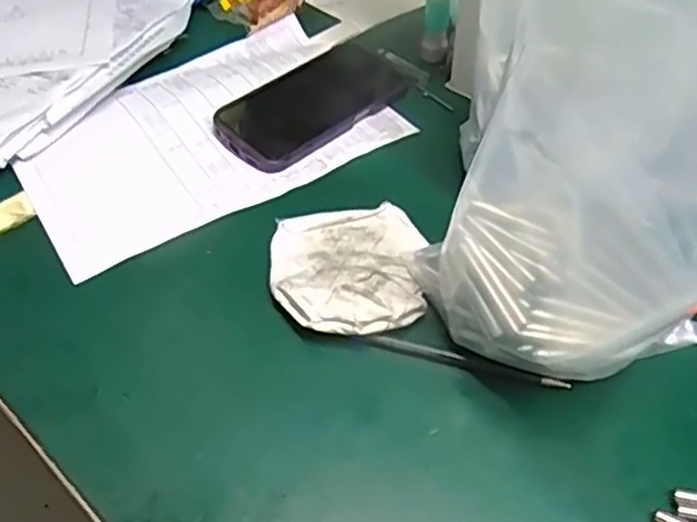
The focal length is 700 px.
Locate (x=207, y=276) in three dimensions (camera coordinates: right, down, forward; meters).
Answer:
(-0.096, 0.011, 0.473)

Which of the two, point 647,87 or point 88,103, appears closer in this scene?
point 647,87

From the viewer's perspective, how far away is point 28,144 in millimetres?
558

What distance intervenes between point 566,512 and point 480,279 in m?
0.126

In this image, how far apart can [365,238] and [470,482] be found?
0.189 meters

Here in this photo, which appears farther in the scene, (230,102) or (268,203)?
(230,102)

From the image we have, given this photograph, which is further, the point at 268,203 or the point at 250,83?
the point at 250,83

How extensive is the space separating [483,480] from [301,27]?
490 mm

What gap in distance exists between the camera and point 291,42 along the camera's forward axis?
27.18 inches

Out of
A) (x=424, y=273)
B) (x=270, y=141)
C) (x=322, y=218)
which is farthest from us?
(x=270, y=141)

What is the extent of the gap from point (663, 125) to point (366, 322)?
20.2 centimetres

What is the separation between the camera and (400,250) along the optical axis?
0.490m

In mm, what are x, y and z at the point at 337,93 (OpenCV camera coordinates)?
(-9, -143, 598)

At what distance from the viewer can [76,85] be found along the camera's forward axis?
0.610 metres

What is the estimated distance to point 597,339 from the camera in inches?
13.58

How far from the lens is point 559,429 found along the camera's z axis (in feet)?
1.282

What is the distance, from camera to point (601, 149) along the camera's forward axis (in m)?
0.295

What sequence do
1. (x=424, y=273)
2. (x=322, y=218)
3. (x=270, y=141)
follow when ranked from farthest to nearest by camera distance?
(x=270, y=141)
(x=322, y=218)
(x=424, y=273)

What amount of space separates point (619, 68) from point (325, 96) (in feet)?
1.122

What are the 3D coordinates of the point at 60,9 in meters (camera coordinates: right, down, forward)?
(-0.300, -0.262, 0.717)

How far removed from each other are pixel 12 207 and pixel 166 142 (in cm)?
12.9

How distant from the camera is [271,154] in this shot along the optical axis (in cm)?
55.5

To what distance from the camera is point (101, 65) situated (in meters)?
0.631
